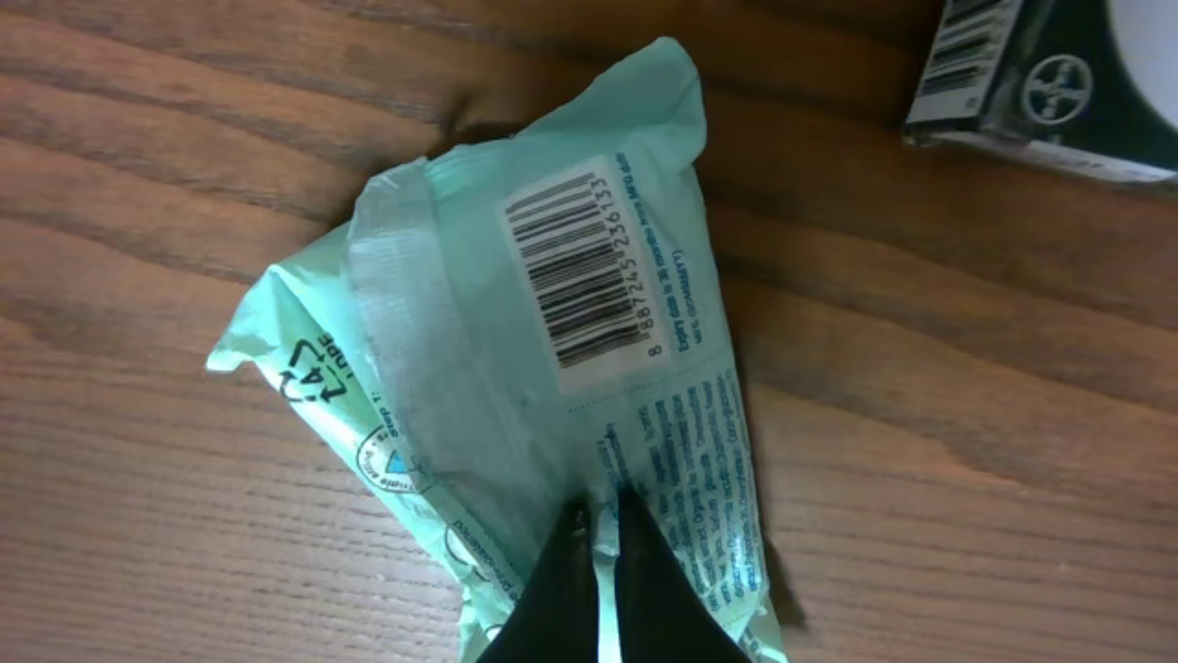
[request] To get to the barcode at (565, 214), what vertical direction in the photo does the teal snack packet need to move in? Format: JSON
[reply] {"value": "up"}
[request] Robot gripper fingers open to 3 centimetres: is the barcode narrow enough to fit between them? Format: JSON
[reply] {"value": true}
